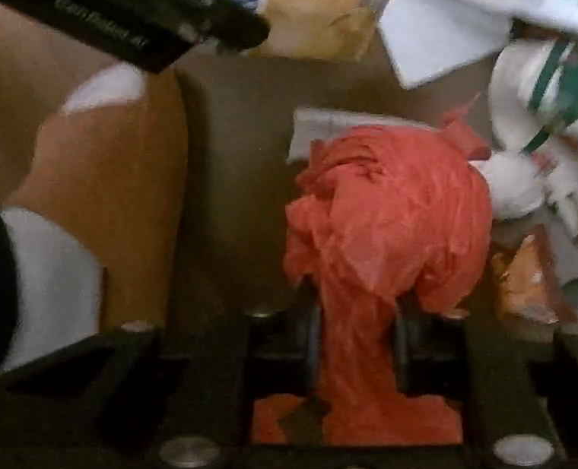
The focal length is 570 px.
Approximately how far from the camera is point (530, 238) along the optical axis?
0.261 m

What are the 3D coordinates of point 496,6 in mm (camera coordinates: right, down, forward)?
(107, -117, 264)

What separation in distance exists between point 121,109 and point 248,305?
0.140 metres

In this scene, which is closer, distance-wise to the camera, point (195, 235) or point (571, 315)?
point (571, 315)

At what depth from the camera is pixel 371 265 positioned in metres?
0.118

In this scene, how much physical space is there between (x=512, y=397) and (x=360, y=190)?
2.59 inches

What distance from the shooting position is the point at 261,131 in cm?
34.6

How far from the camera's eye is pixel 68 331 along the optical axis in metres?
0.286

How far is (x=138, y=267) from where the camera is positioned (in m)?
0.322

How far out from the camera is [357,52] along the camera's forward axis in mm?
260

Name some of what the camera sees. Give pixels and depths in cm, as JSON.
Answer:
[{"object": "orange plastic bag", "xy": [386, 216], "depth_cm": 12.3}]

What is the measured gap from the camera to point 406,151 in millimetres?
134

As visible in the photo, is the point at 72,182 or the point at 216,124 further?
the point at 216,124

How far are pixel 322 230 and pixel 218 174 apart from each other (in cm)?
23.5

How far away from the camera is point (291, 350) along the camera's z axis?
100mm

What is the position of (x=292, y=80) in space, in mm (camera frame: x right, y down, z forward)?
(1, -95, 343)

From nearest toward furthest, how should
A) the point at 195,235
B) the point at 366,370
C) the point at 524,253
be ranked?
the point at 366,370 < the point at 524,253 < the point at 195,235

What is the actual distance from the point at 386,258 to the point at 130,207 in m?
0.231
